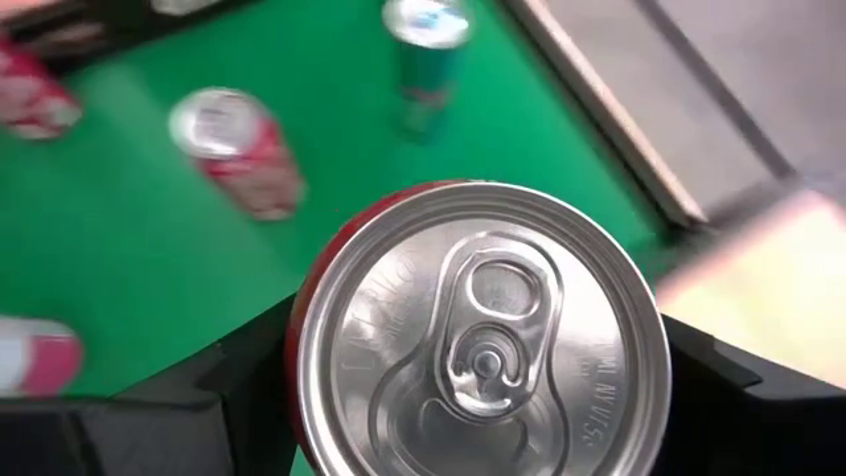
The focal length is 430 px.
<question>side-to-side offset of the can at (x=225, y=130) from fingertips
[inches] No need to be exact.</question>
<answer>6 in left</answer>
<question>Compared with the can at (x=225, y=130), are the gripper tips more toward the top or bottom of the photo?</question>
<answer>Bottom</answer>
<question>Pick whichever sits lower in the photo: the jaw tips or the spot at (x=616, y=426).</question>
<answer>The spot at (x=616, y=426)</answer>
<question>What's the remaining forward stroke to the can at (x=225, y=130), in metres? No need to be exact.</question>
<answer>Approximately 0.20 m</answer>
